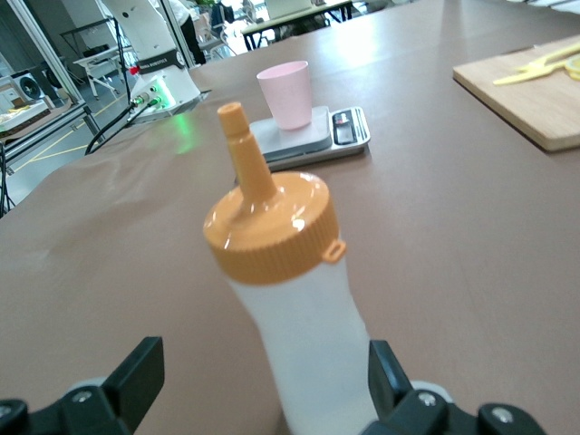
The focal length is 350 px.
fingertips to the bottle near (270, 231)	7.0 centimetres
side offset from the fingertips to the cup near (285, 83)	right: 0.4 centimetres
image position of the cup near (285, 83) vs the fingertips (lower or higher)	higher
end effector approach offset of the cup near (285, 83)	34.8 centimetres
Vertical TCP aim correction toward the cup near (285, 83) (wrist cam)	up
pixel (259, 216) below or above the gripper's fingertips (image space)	above
